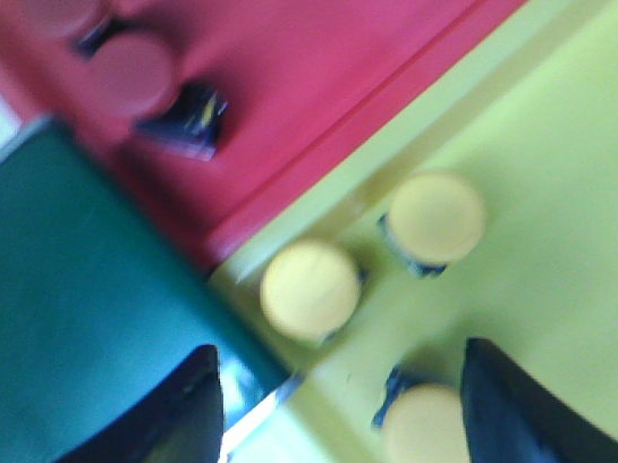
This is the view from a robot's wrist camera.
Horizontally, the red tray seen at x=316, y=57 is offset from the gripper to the left.
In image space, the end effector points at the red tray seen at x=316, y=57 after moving up.
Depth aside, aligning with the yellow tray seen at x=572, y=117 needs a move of 5 in to the right and 1 in up.
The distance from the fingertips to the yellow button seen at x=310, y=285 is 4 in.
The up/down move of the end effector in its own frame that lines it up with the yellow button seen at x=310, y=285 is 1 in down.
